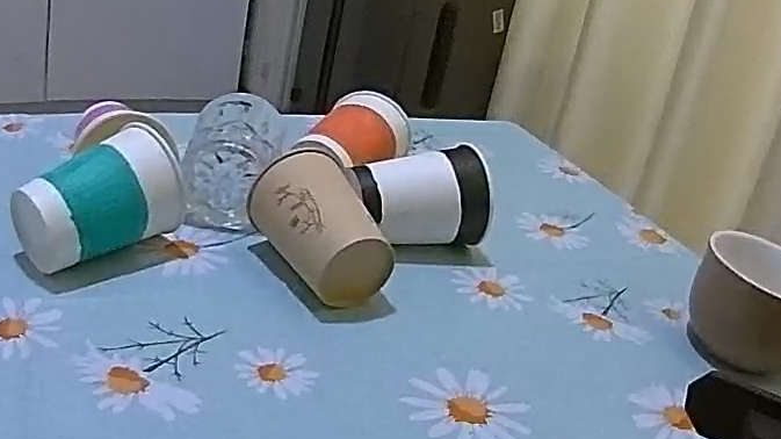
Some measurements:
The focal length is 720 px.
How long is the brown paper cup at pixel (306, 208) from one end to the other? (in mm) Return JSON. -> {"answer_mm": 102}
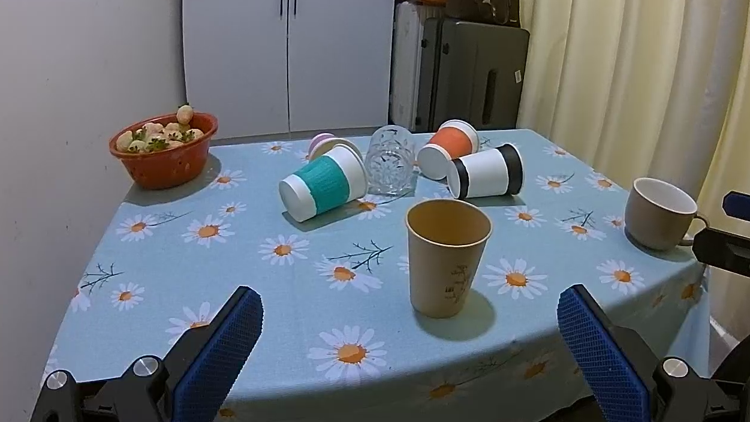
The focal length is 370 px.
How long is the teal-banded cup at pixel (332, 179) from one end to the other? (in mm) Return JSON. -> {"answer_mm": 106}
